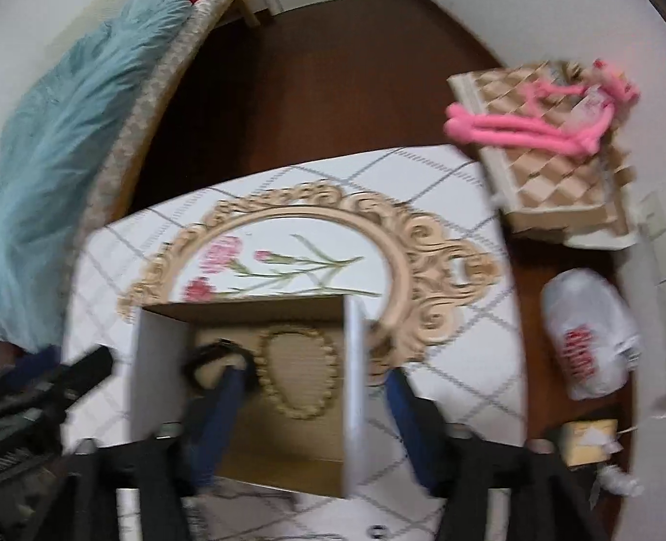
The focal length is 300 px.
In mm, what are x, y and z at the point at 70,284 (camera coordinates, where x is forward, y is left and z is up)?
(366, 450, -11)

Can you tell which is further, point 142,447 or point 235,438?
point 235,438

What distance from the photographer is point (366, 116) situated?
0.908 m

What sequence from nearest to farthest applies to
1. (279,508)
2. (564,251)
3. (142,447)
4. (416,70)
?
(142,447)
(279,508)
(564,251)
(416,70)

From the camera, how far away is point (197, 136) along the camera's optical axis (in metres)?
1.086

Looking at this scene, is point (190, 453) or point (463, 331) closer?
point (190, 453)

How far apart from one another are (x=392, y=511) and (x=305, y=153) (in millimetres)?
927

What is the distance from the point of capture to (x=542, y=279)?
602 mm

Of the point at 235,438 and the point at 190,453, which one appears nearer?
the point at 190,453

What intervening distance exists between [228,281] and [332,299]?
140 mm

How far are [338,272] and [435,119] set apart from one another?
85.0cm

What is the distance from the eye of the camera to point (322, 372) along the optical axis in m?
0.222

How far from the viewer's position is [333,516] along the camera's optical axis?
0.589 ft

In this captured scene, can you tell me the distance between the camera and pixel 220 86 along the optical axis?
121.0 centimetres

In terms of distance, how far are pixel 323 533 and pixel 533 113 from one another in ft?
2.707

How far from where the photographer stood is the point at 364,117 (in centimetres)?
90.9

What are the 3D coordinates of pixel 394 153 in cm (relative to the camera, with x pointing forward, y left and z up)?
(28.2, -6.3, 11.8)

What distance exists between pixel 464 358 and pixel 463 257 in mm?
82

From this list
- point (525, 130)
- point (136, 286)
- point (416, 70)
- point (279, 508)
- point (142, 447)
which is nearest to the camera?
point (142, 447)

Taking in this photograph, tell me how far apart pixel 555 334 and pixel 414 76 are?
1.002 meters

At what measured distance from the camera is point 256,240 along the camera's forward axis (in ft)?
0.928

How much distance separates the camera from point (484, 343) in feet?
0.673

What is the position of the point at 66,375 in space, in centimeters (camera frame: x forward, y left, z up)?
(8.7, 11.9, -4.5)
